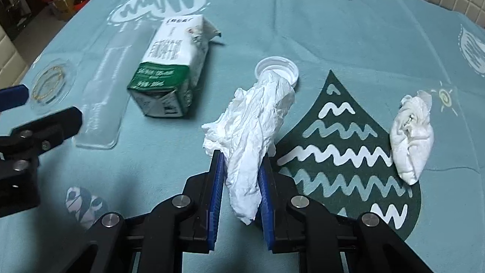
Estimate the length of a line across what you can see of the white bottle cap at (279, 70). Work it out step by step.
True span: about 4.0 cm
Edge pixels: (256, 65), (298, 74)
Span in the image = sqrt((298 - 256)^2 + (74 - 65)^2) = 43 px
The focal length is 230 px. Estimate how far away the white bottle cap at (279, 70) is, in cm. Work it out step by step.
Distance = focal length * true span / span in the image = 230 * 4.0 / 43 = 21.4 cm
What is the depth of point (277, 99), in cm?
12.1
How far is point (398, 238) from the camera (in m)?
0.051
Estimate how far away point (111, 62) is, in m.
0.215
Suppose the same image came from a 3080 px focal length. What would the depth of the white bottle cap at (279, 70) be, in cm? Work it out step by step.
Distance = focal length * true span / span in the image = 3080 * 4.0 / 43 = 286.5 cm
